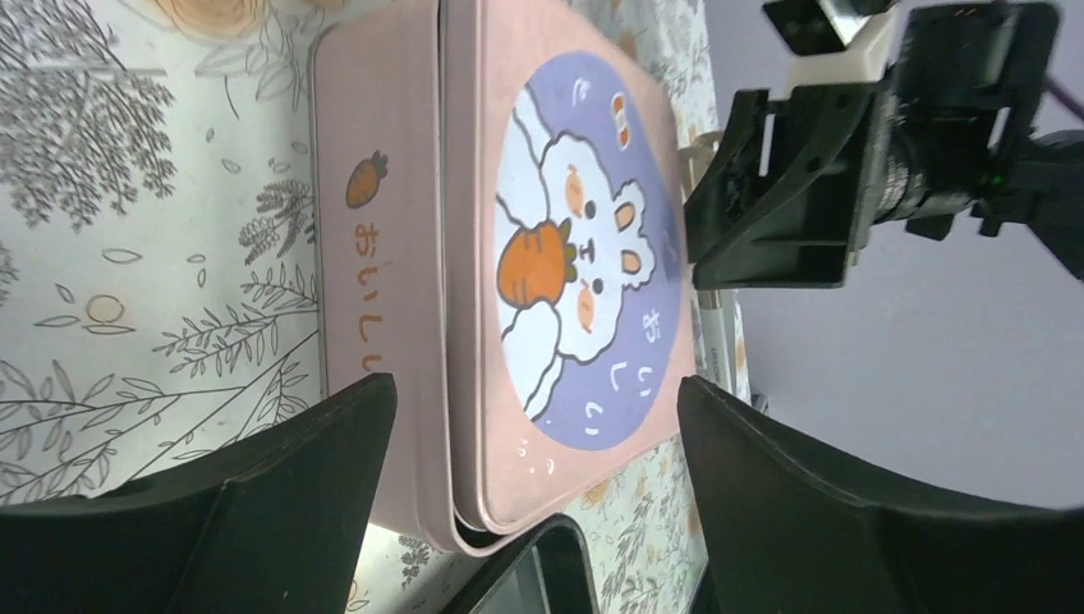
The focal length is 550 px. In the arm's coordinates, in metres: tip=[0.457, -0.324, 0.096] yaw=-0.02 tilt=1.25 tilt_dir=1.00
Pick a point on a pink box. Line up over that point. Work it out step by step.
Pink box: pixel (506, 275)
Spot straight below the gripper: (470, 379)
Offset right in the picture ≈ 0.015 m
Offset up in the picture ≈ 0.033 m
Picture right, in the arm's axes = (cos(yaw), sin(yaw)) = (cos(-0.02), sin(-0.02)) = (1.000, -0.020)
Picture up, in the arm's axes = (-sin(yaw), cos(yaw)) = (0.020, 1.000)
Move = offset right · picture right + offset up · picture up = 0.015 · (1.000, -0.020) + 0.033 · (0.020, 1.000) = (0.016, 0.033) m
New position = tip + move = (0.457, -0.324) + (0.016, 0.033) = (0.473, -0.291) m
Length of the move = √(0.016² + 0.033²) = 0.037 m
Lined up already (within 0.02 m)? 0.037 ≥ 0.02, so no
